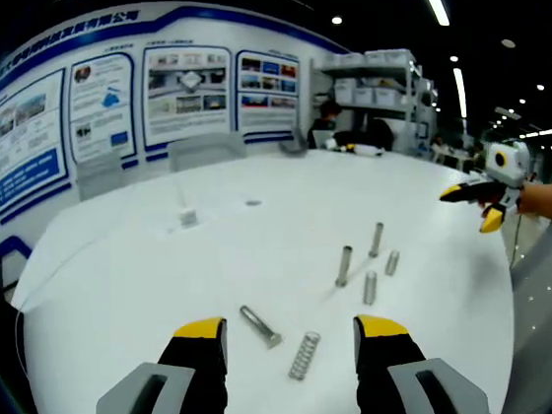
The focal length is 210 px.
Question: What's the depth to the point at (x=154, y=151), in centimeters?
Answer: Approximately 173.4 cm

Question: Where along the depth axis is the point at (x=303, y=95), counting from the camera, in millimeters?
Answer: Approximately 2620 mm

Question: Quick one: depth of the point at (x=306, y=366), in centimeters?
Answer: Approximately 15.0 cm

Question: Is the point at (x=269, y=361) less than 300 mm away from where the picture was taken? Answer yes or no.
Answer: Yes

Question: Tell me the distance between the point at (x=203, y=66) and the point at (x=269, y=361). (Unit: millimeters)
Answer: Approximately 2346 mm

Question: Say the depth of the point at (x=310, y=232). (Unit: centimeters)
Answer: Approximately 38.3 cm

